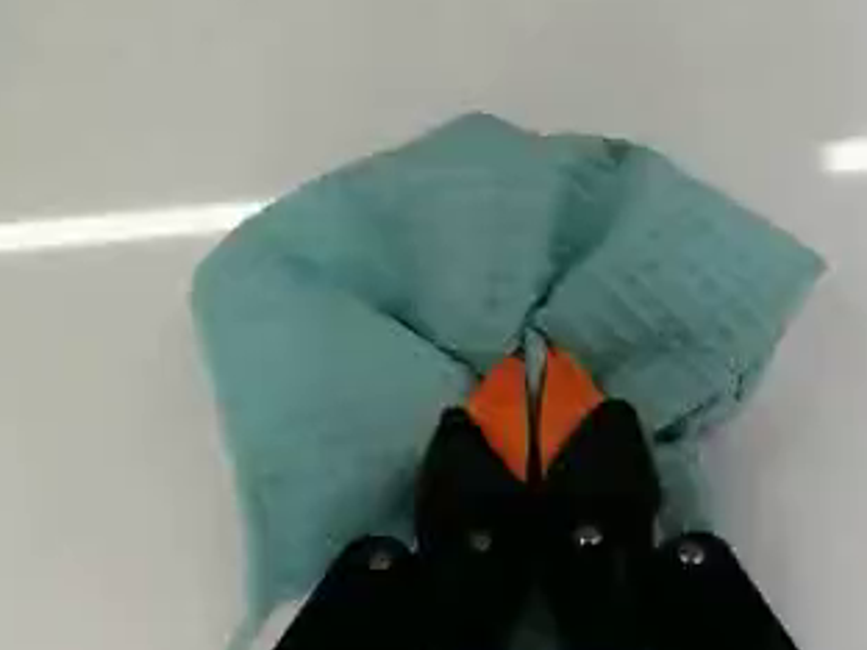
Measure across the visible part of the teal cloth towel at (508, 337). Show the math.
Actual size ~ 16.9 cm
Edge pixels: (221, 405), (822, 264)
Apparent size = sqrt((822 - 221)**2 + (405 - 264)**2) = 617 px
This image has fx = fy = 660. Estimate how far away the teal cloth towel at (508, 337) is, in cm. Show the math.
Depth = focal length * actual size / apparent size = 660 * 16.9 / 617 = 18.1 cm
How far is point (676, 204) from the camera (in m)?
0.18
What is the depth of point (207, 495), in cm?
21.3
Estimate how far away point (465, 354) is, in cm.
17.8
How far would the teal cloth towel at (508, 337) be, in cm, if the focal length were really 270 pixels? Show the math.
Depth = focal length * actual size / apparent size = 270 * 16.9 / 617 = 7.4 cm
